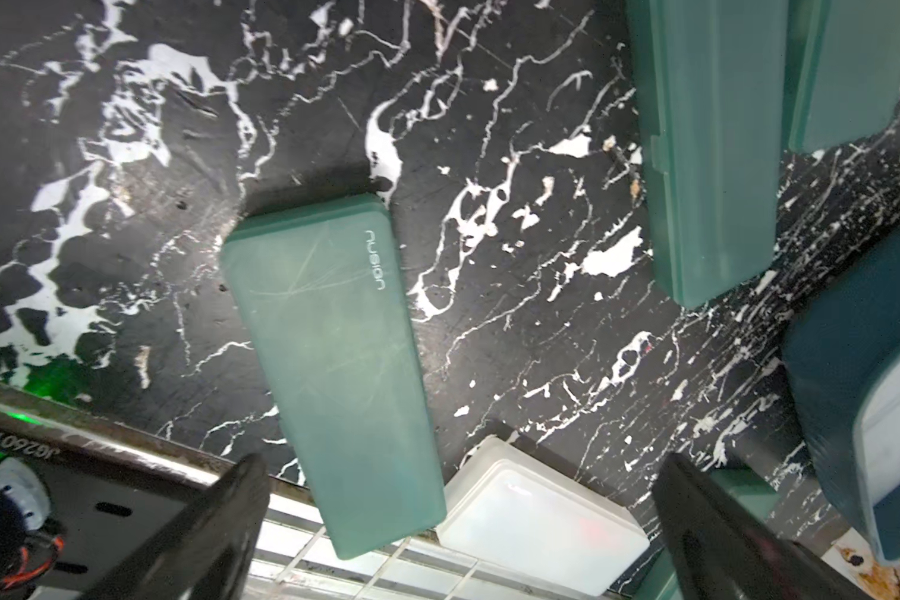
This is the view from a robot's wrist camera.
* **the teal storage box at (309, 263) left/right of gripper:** left
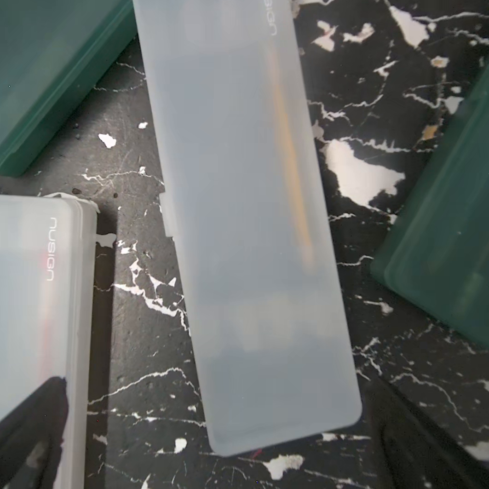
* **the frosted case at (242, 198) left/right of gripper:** right
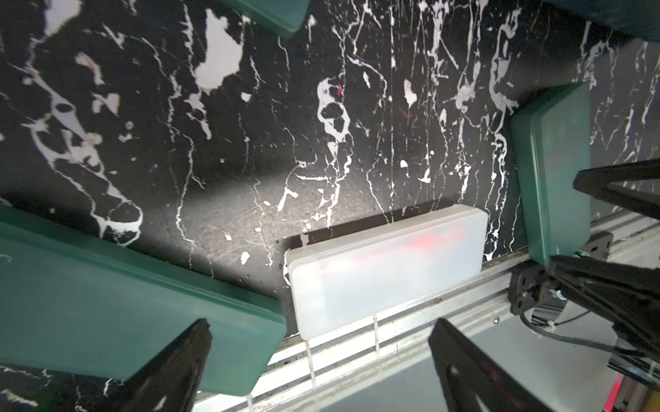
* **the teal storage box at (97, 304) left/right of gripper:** left
